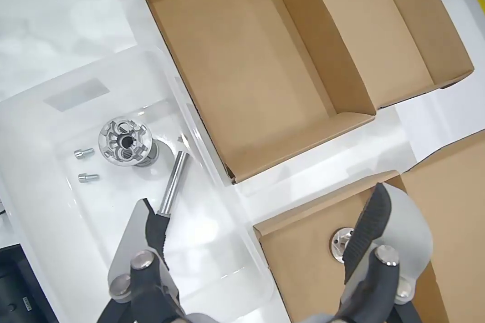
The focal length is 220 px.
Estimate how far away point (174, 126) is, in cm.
32.4
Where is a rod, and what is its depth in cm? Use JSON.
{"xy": [175, 183], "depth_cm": 31.2}
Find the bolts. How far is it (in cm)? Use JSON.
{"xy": [83, 153], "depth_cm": 29.8}
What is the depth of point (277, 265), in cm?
32.4
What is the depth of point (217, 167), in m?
0.322
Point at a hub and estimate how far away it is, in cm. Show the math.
Location: (123, 147)
Endpoints: (98, 141), (154, 141)
Size in the image = 154 - 98 = 56 px
Actual size: about 6.2 cm
Depth = focal length * actual size / size in the image = 220 * 6.2 / 56 = 24.4 cm
